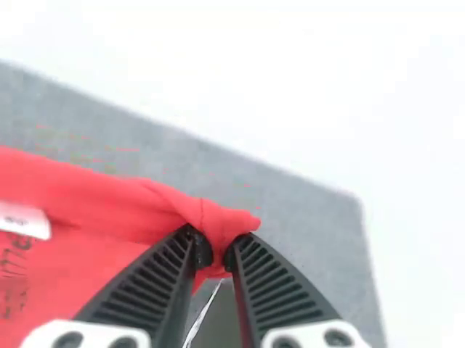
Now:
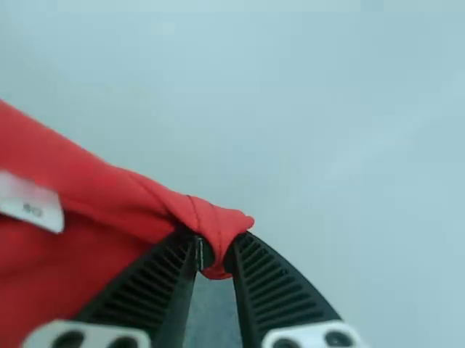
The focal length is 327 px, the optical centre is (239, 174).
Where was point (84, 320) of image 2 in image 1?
on the gripper
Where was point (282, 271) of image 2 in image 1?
on the gripper
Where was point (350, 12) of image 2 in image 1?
out of view
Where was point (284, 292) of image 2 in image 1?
on the gripper
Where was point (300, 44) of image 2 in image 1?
out of view
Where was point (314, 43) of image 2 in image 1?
out of view
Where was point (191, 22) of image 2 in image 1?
out of view
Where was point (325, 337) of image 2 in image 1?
on the gripper
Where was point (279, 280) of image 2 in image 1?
on the gripper
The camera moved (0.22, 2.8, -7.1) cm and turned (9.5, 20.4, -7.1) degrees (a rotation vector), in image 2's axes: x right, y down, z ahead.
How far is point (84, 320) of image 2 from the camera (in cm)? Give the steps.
Match in image 1: it moves with the camera, so can't triangulate
Estimated depth ~ 7.8 cm
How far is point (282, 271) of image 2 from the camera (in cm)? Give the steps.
Match in image 1: it moves with the camera, so can't triangulate
Estimated depth ~ 10.1 cm
